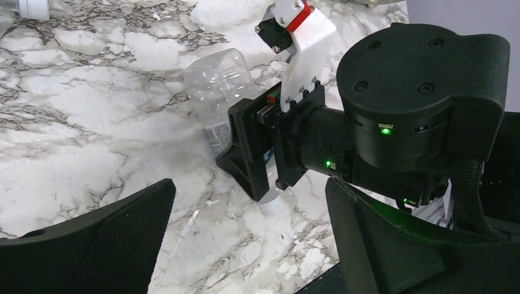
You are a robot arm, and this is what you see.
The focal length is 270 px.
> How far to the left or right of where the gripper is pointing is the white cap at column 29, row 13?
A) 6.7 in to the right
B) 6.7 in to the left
B
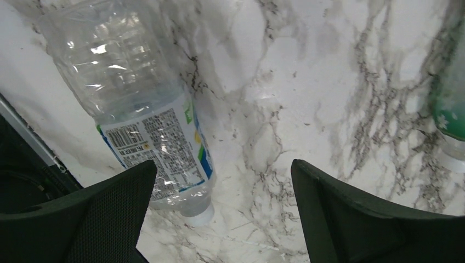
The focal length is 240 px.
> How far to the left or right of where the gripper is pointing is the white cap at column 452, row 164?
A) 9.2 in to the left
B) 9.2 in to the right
B
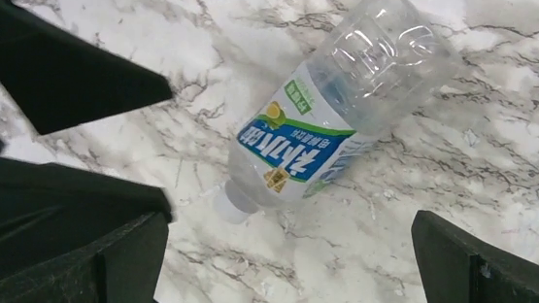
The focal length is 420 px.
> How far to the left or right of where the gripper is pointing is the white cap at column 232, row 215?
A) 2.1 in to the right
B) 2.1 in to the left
B
